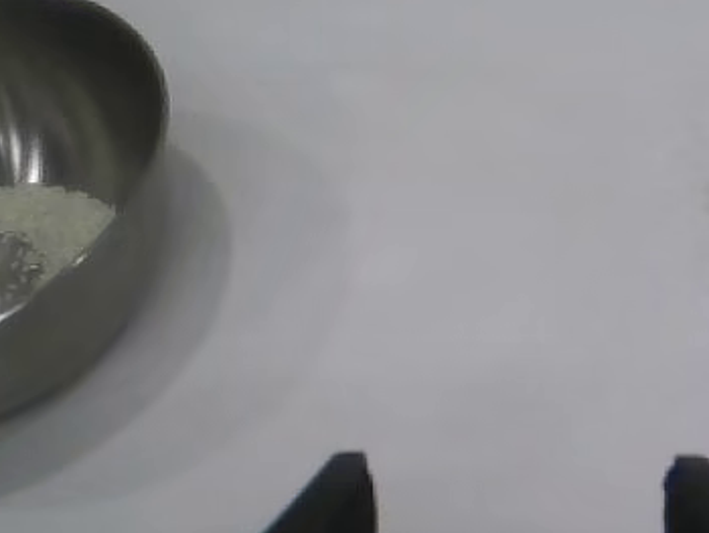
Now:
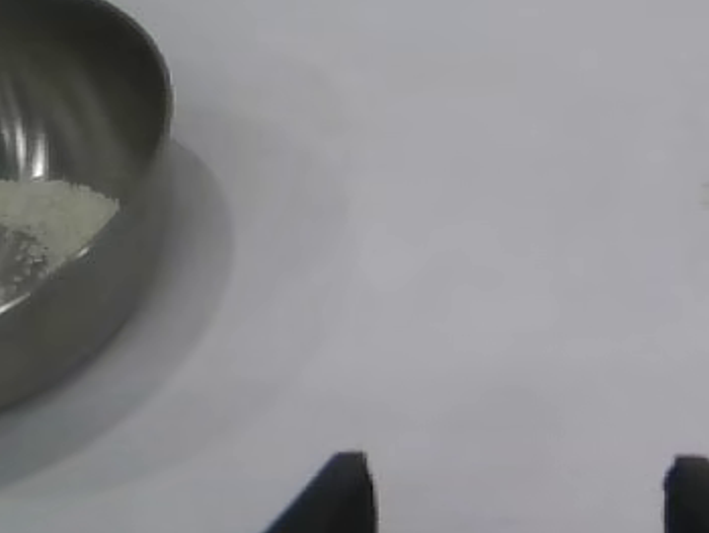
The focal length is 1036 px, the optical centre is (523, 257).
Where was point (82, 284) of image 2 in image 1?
[79, 292]
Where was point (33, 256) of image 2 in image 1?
[29, 263]
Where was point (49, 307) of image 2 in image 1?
[46, 315]
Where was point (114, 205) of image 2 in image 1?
[111, 212]
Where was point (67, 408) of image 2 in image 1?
[65, 417]
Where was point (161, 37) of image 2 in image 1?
[156, 41]
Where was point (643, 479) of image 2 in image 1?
[643, 479]
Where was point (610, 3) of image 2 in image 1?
[609, 3]
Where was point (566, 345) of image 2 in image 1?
[568, 349]
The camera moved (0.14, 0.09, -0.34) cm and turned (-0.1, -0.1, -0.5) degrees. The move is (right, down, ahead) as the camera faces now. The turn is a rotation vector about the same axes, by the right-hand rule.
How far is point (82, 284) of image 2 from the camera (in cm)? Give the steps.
In image 1: (79, 292)
Lens distortion: small
Corrected for the turn = (79, 292) rotated by (0.1, 0.1, 0.5) degrees = (81, 286)
Shift in y = 286 − 284 = 2 px, too small to triangulate
Estimated depth ≈ 35.7 cm
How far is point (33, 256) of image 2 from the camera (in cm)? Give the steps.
In image 1: (29, 263)
Lens distortion: small
Corrected for the turn = (29, 263) rotated by (0.1, 0.1, 0.5) degrees = (31, 257)
Shift in x = 31 − 33 = -2 px, too small to triangulate
Estimated depth ≈ 45.8 cm
